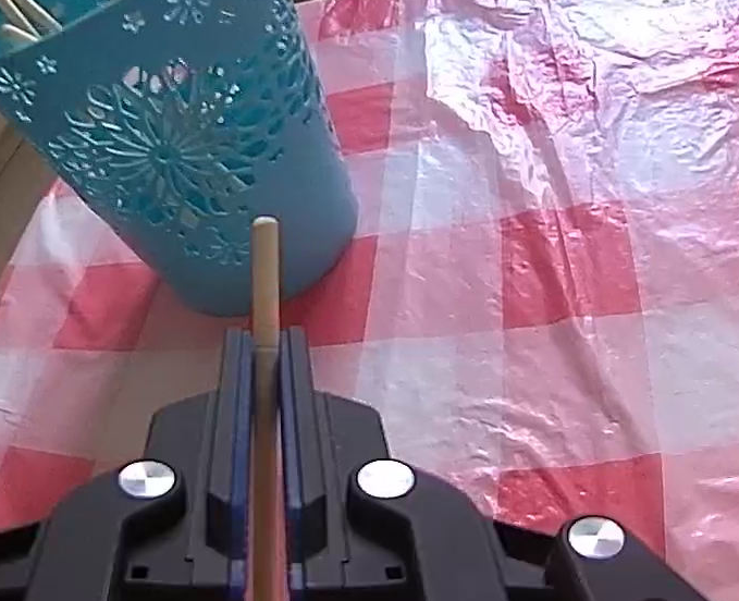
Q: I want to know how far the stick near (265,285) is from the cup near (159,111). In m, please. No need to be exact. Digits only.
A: 0.09
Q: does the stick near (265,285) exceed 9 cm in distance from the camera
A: Yes
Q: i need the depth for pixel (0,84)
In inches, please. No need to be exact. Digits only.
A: 7
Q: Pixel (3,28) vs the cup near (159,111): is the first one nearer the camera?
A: No
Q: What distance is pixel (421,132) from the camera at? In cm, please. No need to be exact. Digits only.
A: 33
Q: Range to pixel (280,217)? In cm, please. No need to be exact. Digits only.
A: 26
